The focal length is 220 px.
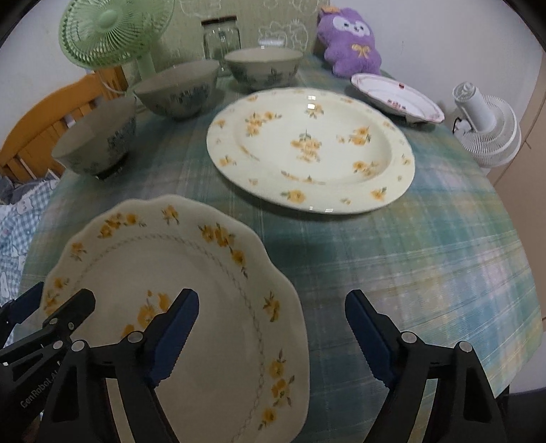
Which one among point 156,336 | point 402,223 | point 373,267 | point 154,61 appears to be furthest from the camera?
point 154,61

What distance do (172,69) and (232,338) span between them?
0.377 meters

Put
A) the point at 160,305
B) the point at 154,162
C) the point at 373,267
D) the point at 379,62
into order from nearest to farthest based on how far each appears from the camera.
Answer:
the point at 160,305, the point at 373,267, the point at 154,162, the point at 379,62

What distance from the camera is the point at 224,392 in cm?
9.7

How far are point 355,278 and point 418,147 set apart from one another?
0.224 m

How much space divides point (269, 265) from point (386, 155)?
16.0 centimetres

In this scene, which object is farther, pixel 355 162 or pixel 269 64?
pixel 269 64

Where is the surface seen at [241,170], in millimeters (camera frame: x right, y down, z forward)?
(-24, -39, 162)

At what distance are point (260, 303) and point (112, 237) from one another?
130 millimetres

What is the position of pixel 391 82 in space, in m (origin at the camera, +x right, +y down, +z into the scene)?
(0.235, -0.281, 0.328)

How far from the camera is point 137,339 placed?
0.208ft

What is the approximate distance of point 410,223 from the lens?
0.573 ft

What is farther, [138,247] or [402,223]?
[402,223]

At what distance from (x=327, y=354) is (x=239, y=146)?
0.585 ft

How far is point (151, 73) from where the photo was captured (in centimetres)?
34.1

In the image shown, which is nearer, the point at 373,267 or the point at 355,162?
the point at 373,267

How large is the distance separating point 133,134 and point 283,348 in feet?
0.878

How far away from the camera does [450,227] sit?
6.75 inches

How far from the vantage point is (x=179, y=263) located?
143 mm

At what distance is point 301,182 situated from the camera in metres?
0.156

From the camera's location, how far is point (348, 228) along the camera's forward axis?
0.566 ft

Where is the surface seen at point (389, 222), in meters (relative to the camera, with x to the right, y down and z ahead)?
(0.102, 0.000, 0.175)

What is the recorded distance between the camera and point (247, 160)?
0.171 meters
